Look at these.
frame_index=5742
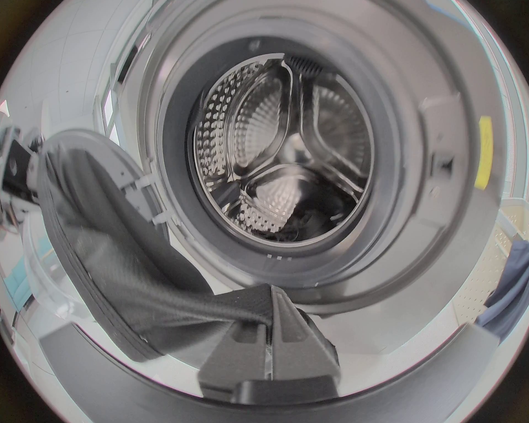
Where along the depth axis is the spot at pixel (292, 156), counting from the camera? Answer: 382 millimetres.
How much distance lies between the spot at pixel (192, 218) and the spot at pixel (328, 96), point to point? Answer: 422 millimetres.
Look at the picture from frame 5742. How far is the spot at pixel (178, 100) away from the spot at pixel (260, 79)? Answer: 319 millimetres.
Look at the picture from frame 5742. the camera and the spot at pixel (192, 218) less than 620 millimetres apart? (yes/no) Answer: Yes.
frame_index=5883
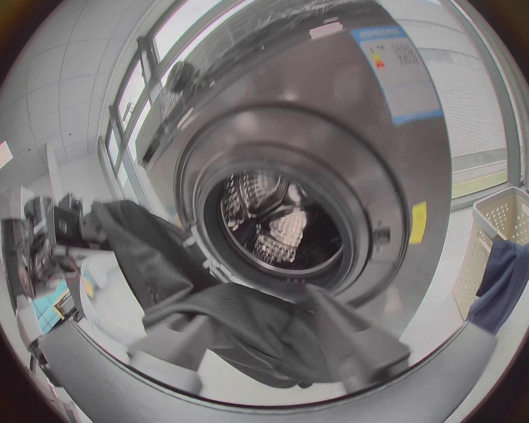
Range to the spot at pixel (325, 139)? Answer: 137 millimetres.
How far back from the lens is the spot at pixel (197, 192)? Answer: 273 millimetres.
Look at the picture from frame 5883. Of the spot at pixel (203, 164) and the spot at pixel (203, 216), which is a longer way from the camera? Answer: The spot at pixel (203, 216).
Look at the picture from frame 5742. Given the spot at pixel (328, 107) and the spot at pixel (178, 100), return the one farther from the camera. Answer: The spot at pixel (328, 107).
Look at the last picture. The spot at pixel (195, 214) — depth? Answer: 312 millimetres.
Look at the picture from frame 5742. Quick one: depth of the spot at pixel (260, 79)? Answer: 327 millimetres.
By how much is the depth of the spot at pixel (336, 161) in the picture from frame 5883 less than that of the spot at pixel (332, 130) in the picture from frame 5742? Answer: 171 millimetres.
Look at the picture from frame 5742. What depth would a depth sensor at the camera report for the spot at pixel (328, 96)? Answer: 281 millimetres.
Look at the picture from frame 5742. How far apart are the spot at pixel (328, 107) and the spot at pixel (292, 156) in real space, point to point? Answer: 162 millimetres.
